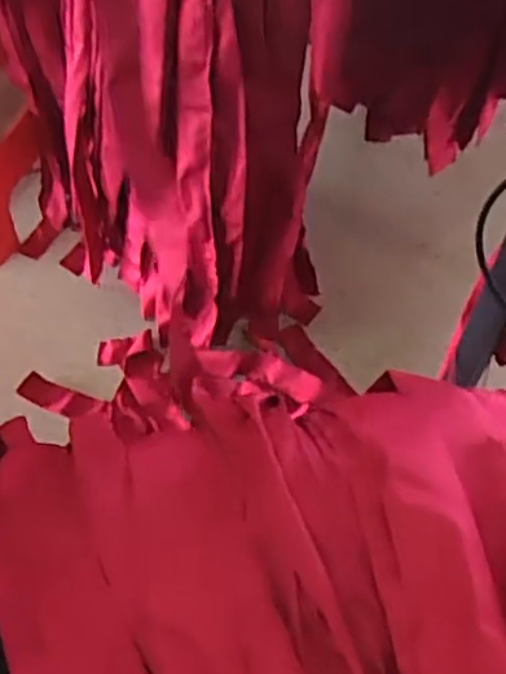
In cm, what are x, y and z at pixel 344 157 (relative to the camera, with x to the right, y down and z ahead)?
(14.3, -28.7, 129.2)

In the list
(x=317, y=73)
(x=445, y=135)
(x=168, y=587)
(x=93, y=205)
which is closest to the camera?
(x=168, y=587)

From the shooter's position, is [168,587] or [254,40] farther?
[254,40]

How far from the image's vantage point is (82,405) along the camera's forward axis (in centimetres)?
108.1

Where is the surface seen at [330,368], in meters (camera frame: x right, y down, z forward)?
(0.110, 0.046, 1.147)

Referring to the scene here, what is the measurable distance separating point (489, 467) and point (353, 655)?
0.388 ft

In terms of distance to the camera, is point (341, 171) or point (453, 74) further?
point (341, 171)

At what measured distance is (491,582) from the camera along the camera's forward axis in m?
0.356

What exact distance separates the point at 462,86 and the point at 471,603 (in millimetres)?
917

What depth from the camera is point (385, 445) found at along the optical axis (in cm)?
41.1

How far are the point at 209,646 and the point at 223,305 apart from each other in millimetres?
724

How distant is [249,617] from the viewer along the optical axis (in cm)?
36.8

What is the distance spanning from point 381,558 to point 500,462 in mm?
84

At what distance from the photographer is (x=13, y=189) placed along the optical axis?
1.222 metres

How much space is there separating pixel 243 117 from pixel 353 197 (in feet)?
1.616

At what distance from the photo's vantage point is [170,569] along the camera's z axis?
388 millimetres

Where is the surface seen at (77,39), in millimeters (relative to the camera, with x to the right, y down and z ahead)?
(-189, -318, 836)

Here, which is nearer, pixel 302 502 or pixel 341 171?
pixel 302 502

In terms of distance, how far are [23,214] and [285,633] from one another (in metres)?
1.049

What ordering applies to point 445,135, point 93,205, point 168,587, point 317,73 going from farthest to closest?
point 445,135 > point 93,205 > point 317,73 > point 168,587

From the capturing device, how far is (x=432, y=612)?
0.354m

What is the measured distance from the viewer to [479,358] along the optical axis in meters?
0.885

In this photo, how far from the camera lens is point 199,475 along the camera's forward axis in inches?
16.39
